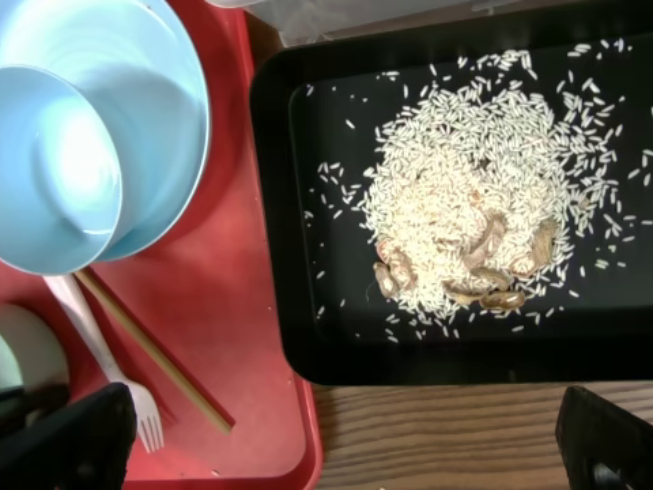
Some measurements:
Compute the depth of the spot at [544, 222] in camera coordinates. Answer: The camera is 0.25 m from the spot at [544, 222].
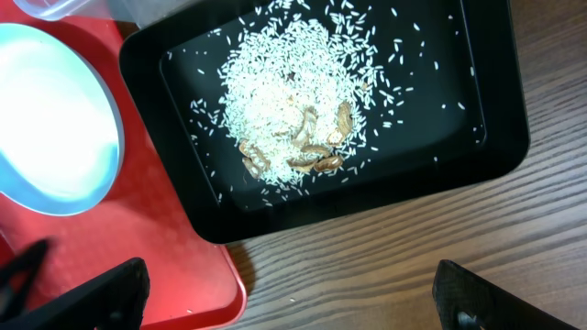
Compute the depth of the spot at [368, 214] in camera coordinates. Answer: The camera is 0.28 m from the spot at [368, 214].
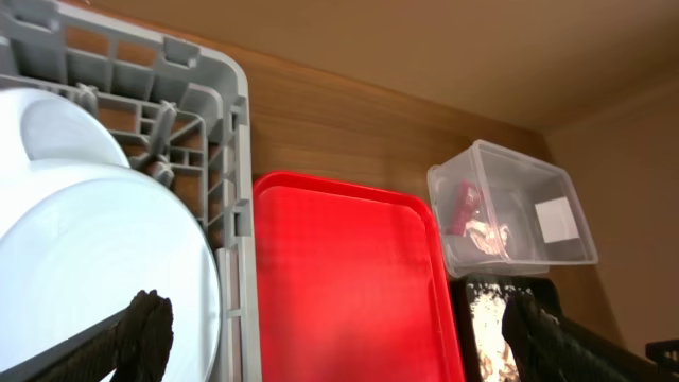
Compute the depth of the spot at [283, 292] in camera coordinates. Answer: The camera is 0.36 m from the spot at [283, 292].
